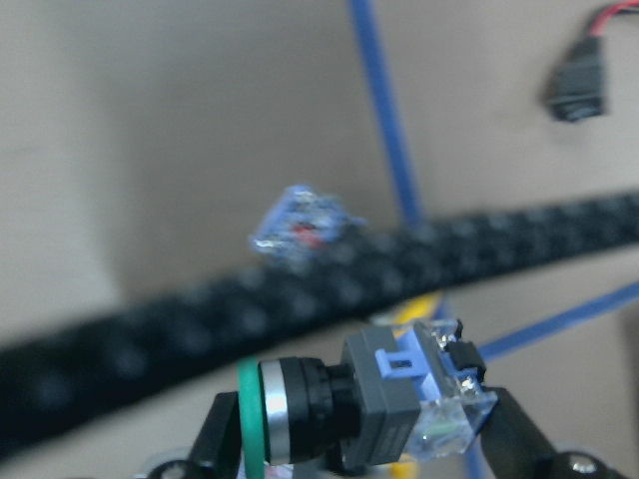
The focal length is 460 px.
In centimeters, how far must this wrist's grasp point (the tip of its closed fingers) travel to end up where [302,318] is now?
4.2

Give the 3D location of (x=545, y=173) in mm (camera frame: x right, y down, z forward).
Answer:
(144, -44, 299)

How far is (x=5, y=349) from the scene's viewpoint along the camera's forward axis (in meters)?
0.162

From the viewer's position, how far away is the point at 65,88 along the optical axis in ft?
0.759

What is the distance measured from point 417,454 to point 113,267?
18.9 centimetres

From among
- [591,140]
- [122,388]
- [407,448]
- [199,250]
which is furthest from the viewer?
[591,140]

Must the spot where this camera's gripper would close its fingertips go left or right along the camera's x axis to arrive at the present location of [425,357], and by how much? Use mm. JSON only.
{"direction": "right", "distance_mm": 20}

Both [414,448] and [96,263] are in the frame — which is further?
[96,263]

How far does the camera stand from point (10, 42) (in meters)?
0.222

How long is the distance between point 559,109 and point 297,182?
173 millimetres

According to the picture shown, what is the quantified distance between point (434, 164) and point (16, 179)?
0.230 meters

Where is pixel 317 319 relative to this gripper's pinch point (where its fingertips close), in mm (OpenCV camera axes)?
(-15, -25, 30)

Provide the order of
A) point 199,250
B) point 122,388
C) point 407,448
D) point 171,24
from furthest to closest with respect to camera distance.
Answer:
point 199,250, point 171,24, point 122,388, point 407,448

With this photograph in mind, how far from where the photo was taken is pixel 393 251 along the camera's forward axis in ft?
0.699

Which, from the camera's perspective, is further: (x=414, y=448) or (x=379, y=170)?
(x=379, y=170)

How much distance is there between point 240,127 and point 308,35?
61mm

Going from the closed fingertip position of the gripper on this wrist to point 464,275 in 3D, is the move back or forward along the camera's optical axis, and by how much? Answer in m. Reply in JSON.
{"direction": "forward", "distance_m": 0.068}

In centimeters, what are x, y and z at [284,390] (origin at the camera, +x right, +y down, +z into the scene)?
(-1.2, 4.5, 14.1)

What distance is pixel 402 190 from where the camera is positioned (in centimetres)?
28.2

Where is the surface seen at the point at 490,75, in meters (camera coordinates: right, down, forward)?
(0.101, -0.099, 0.276)

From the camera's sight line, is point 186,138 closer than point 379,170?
Yes

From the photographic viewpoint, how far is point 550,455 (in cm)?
11.1

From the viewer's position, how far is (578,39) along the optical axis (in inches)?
11.13

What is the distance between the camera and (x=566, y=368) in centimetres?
31.4

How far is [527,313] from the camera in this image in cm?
30.2

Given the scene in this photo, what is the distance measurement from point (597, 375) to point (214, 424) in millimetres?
299

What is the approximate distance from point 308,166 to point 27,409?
17.5 centimetres
